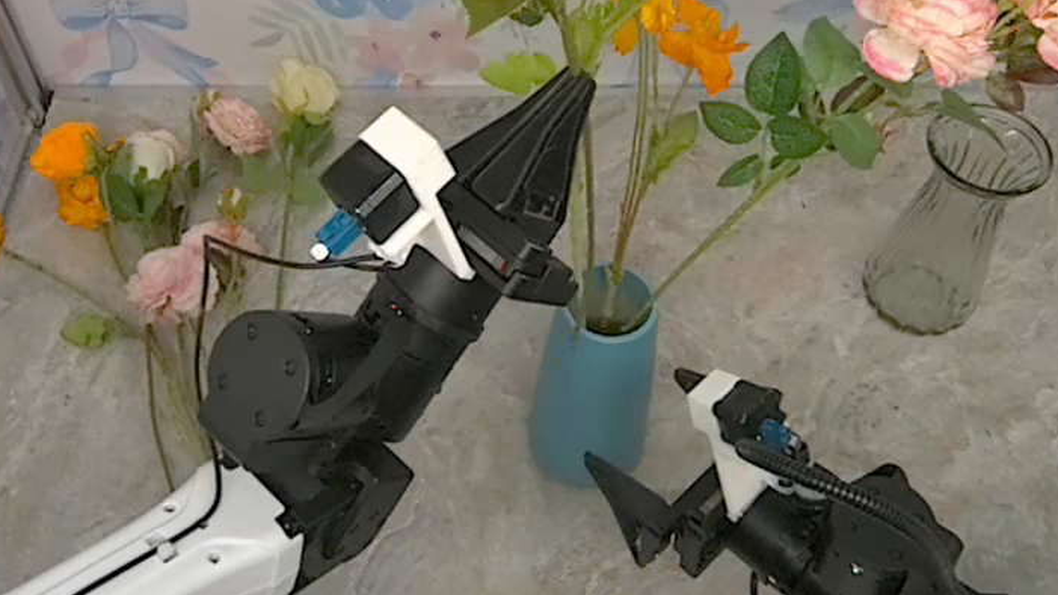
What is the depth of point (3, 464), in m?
0.962
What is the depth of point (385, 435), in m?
0.565
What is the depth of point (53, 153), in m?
1.118
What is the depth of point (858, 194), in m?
1.157
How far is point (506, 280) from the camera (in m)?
0.513
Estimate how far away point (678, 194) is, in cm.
115.5
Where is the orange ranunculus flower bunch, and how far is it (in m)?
(64, 150), 1.118 m
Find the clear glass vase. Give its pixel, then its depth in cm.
(924, 269), 106.5 cm
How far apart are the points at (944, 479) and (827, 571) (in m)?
0.354
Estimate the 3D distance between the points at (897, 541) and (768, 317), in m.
0.531
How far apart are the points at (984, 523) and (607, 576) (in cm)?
31.8
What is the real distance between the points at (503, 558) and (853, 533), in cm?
36.1
